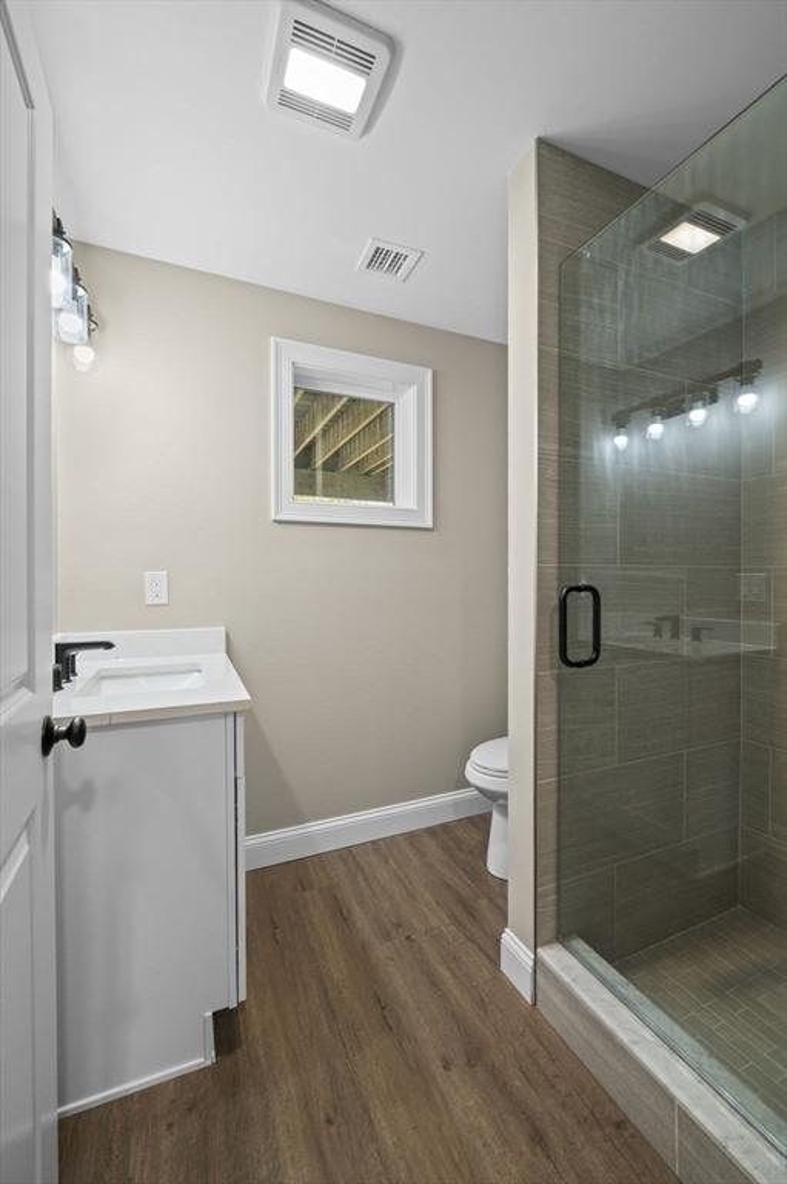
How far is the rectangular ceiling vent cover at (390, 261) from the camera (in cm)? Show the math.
Edges: (363, 251), (416, 267)
Real span ≈ 21.4 cm
Apparent span = √((416 - 363)² + (267 - 251)²) = 55 px
Focal length ≈ 500 px
Depth = focal length × real span / apparent span = 500 × 21.4 / 55 = 194.5 cm
